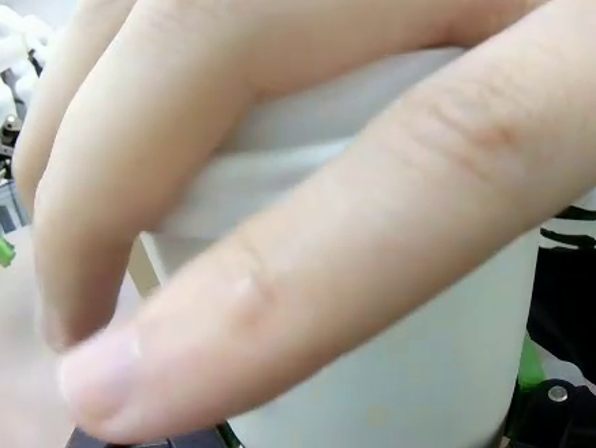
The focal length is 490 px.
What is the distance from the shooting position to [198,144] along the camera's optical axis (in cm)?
6.6

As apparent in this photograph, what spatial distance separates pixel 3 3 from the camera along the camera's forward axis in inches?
187.75

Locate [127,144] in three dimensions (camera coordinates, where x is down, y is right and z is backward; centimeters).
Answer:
(-1.0, -2.3, -6.3)

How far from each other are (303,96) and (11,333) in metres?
0.503

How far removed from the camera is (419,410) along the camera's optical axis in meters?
0.080

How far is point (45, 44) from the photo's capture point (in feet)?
7.443

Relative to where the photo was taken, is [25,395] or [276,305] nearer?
[276,305]

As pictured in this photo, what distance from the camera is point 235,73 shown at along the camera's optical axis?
0.062 metres

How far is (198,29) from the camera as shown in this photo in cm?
5.9

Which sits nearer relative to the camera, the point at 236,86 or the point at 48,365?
the point at 236,86

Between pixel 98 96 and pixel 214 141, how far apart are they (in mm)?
18

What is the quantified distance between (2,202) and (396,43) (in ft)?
7.043

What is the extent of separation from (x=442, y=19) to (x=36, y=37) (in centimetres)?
279.6

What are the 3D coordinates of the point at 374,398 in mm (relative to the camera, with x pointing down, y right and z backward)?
(29, 12, -79)

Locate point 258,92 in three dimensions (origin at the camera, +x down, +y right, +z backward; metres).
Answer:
(-0.018, -0.005, -0.065)

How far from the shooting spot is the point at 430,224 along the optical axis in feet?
0.166

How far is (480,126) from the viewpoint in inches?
1.92

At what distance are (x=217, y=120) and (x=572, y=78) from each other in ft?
0.147

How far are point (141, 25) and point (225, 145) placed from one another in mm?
21

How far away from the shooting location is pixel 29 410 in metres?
0.333

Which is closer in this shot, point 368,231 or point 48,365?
point 368,231
